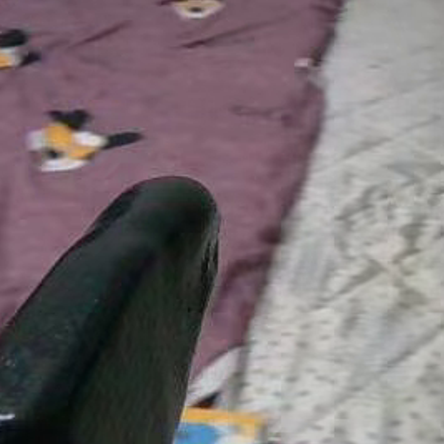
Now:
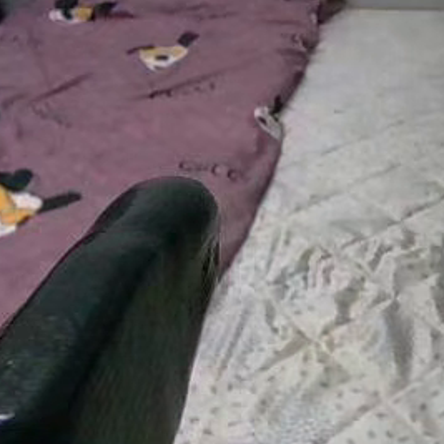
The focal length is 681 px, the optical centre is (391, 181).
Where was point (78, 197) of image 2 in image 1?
[140, 136]
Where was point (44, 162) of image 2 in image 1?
[98, 103]
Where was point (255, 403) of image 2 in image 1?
[341, 320]
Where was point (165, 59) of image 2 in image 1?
[199, 11]
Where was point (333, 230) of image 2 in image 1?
[388, 172]
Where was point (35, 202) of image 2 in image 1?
[98, 139]
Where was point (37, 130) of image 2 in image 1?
[85, 74]
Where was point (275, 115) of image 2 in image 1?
[316, 68]
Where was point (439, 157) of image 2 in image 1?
out of view
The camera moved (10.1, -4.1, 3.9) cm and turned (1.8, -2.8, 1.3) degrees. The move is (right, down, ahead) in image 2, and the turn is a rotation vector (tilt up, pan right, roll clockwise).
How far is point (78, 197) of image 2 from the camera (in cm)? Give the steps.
In image 1: (140, 136)
Lens distortion: small
With the camera's turn undone = (140, 136) rotated by (-1.8, 2.8, -1.3) degrees = (177, 163)
Shift in x = 177 − 78 = 99 px
Pixels from centre = 177 − 391 = -214 px
Depth = (focal length × move right − pixels from centre × move ahead) / shift = (681 × 10.1 − (-214) × 3.9) / 99 = (6878.1 − (-834.6)) / 99 = 7712.7 / 99 = 77.9 cm
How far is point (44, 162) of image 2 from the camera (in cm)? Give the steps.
In image 1: (98, 103)
Lens distortion: small
With the camera's turn undone = (98, 103) rotated by (-1.8, 2.8, -1.3) degrees = (136, 132)
Shift in x = 136 − 44 = 92 px
Pixels from centre = 136 − 391 = -255 px
Depth = (focal length × move right − pixels from centre × move ahead) / shift = (681 × 10.1 − (-255) × 3.9) / 92 = (6878.1 − (-994.5)) / 92 = 7872.6 / 92 = 85.6 cm
